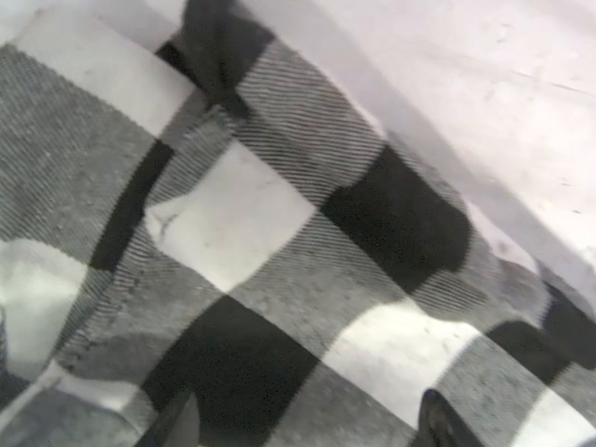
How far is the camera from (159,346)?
11.4 cm

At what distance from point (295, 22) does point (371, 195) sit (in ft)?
0.18

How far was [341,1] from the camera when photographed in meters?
0.11

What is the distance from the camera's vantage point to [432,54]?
4.78 inches

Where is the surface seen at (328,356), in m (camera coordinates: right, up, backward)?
(0.010, -0.041, -0.127)

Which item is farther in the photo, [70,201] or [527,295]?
[527,295]

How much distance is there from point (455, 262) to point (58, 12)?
0.12 meters

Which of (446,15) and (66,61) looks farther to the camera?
(446,15)

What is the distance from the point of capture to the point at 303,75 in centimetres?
9.1

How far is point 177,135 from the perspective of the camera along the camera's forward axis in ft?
0.32

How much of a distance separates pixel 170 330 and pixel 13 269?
0.04m

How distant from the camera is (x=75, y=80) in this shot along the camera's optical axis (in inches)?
3.51

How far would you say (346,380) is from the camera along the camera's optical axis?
0.424 feet

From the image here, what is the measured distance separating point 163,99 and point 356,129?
0.05 m

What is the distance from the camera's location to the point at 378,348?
127mm

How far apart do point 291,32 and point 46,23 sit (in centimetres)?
6.3

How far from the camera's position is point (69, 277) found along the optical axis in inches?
4.09

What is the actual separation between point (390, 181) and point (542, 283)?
71 mm

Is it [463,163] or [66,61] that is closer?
[66,61]

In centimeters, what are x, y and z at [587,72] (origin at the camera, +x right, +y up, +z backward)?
(11.3, 5.5, -13.6)

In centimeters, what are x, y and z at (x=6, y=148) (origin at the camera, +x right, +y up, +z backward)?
(-6.7, 1.7, -8.9)
